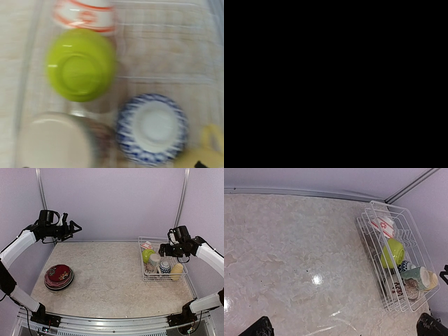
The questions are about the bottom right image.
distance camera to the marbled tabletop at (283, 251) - 436 mm
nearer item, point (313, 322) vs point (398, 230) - point (313, 322)
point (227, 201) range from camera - 383 mm
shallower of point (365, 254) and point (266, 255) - point (266, 255)
